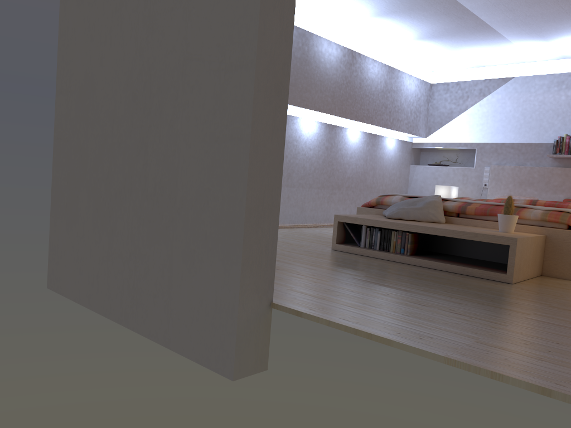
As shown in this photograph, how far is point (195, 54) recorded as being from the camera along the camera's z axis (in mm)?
2348

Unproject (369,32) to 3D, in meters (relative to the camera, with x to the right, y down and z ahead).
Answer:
(0.99, -2.15, 5.86)

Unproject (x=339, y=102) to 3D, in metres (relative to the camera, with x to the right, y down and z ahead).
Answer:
(0.65, -1.34, 5.94)

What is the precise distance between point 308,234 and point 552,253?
2378 millimetres

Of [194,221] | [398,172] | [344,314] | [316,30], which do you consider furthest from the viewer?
[398,172]

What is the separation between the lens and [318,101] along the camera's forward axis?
5.65 m

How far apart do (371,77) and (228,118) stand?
4.60 metres

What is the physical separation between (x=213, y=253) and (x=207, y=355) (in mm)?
472

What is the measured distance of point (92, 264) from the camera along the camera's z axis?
3048mm

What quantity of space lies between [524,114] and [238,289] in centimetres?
590

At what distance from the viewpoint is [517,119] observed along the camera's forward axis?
6.71 metres

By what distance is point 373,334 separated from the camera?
6.28 feet

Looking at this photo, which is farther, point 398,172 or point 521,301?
point 398,172

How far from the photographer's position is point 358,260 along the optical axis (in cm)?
376

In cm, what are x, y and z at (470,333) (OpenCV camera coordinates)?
(76, 49, 202)

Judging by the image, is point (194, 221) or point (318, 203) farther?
point (318, 203)

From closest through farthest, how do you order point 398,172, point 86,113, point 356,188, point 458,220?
point 86,113, point 458,220, point 356,188, point 398,172

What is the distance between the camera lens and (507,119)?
268 inches

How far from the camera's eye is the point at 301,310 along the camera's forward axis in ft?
7.18

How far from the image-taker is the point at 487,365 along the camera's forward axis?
1654 millimetres

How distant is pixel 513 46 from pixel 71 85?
5105mm

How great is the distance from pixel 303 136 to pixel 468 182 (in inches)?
110

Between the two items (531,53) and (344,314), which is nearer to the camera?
(344,314)
